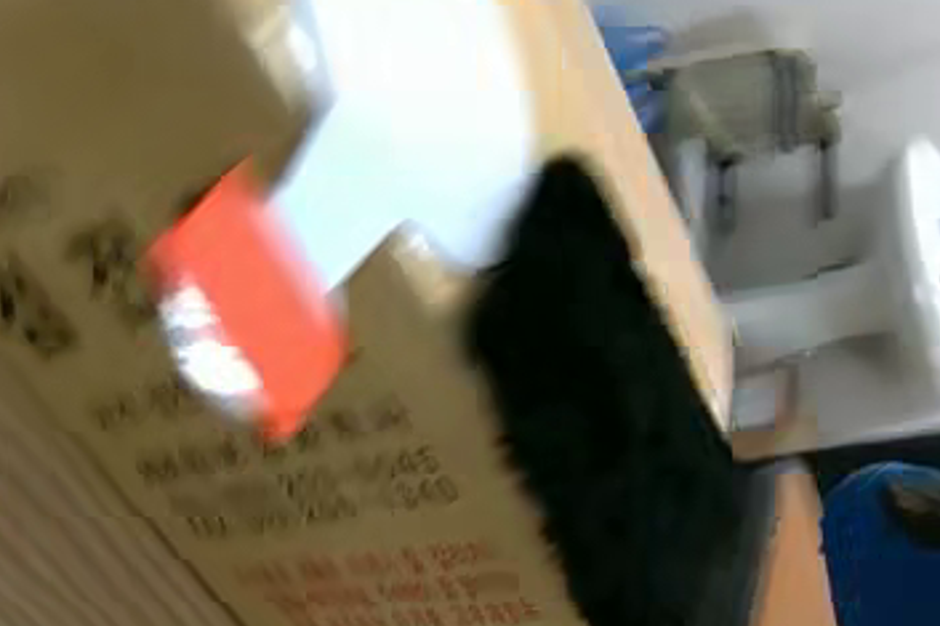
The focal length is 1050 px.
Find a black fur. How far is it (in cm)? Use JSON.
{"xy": [616, 446], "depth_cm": 20.8}
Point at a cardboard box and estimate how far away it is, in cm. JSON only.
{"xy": [46, 121], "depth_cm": 16.3}
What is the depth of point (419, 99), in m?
0.18
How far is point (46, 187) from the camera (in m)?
0.17
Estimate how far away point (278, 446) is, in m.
0.21
